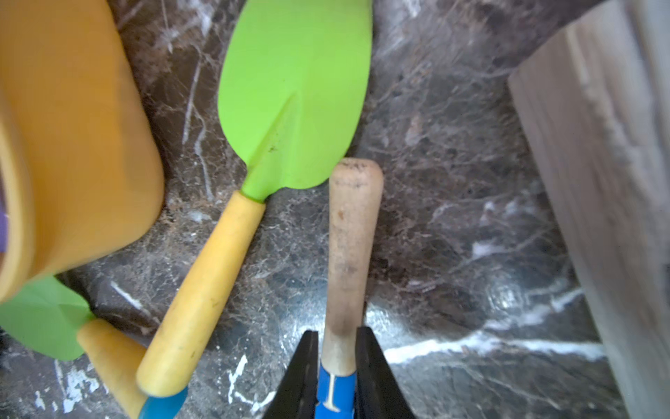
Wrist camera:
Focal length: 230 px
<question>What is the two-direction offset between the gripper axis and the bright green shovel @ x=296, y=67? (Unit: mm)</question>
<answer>Shift 17 mm left and 94 mm up.</answer>
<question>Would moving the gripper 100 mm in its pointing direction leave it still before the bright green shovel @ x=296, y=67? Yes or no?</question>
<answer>No</answer>
